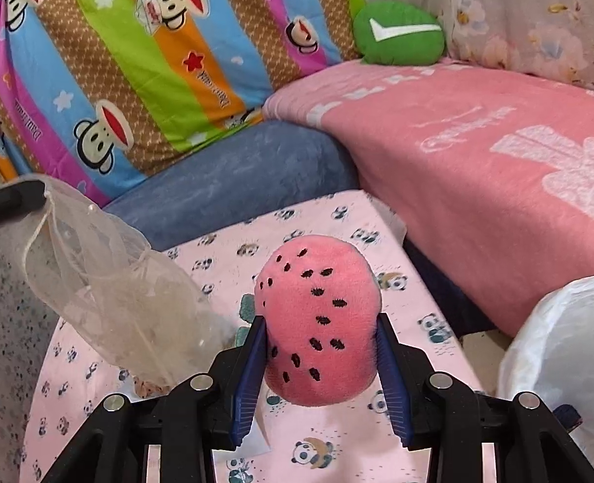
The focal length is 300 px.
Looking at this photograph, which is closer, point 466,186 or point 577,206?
point 577,206

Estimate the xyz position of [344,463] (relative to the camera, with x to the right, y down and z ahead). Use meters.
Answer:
(0.034, 0.179, 0.196)

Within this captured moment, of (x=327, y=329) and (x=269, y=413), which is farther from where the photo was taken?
(x=269, y=413)

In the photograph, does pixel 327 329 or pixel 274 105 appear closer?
pixel 327 329

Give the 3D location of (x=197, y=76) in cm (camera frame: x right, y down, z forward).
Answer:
(-31.6, -50.8, 81.1)

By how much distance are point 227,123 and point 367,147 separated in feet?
1.911

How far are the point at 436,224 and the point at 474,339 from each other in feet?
0.727

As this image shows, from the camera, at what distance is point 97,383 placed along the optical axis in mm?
331

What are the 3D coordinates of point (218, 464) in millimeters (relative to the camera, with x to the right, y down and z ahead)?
(-78, 205, 221)

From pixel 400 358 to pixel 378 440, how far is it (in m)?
0.173

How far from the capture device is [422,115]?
53.9 cm

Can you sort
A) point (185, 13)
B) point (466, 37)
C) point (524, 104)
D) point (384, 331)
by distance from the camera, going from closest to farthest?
point (384, 331) < point (524, 104) < point (185, 13) < point (466, 37)

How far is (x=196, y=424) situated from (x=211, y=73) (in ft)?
3.239

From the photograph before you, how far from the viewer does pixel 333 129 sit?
0.690 metres

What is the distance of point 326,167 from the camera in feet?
2.427

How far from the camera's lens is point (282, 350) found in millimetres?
112

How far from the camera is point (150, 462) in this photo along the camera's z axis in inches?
9.15

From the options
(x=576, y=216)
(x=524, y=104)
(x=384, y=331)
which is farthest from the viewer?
(x=524, y=104)

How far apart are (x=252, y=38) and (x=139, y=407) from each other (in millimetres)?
1033

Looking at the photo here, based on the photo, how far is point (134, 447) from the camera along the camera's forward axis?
61 millimetres

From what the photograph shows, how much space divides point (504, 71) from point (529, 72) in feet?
0.297

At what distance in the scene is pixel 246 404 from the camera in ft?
0.257

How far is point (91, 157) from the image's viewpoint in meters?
0.756
